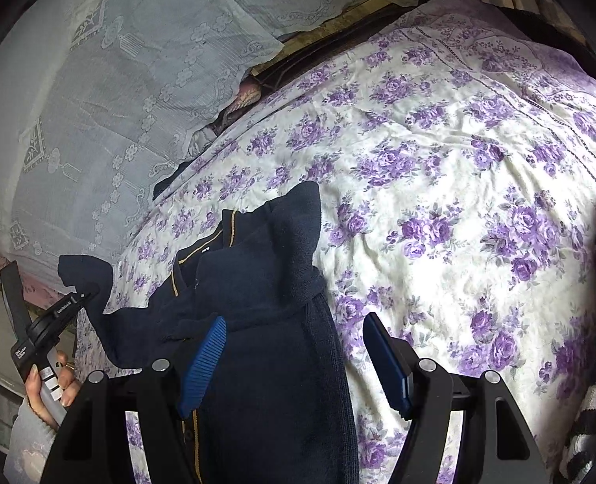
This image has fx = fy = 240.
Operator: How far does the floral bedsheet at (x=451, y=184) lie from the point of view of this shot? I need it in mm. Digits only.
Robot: 176
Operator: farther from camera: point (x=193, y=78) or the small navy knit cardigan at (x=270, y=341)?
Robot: point (x=193, y=78)
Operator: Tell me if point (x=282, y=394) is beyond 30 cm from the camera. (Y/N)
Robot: N
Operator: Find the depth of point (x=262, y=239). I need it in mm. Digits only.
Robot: 272
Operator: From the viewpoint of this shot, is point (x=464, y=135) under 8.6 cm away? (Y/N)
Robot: N
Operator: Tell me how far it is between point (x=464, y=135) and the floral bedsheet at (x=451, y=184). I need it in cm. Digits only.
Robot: 7.3
